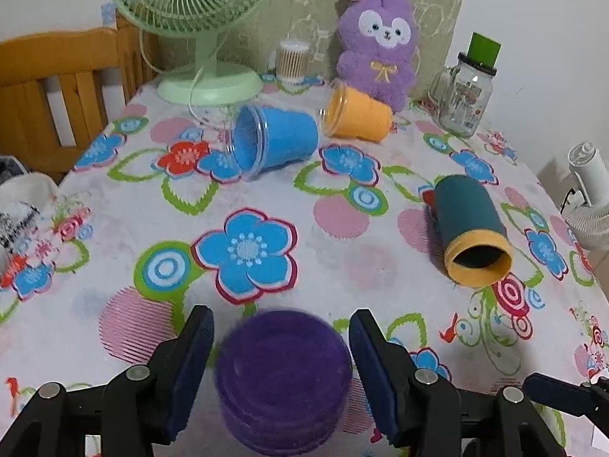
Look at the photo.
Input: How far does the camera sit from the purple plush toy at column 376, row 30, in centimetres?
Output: Roughly 41.0 centimetres.
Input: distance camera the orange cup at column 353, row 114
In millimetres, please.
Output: I'd estimate 351 millimetres.
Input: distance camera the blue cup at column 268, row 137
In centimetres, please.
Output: The blue cup at column 268, row 137 sits about 27.7 centimetres away.
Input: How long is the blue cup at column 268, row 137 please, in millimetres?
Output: Around 96 millimetres, longest side.
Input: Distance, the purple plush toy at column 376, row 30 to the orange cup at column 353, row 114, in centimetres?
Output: Straight line: 20.0 centimetres.
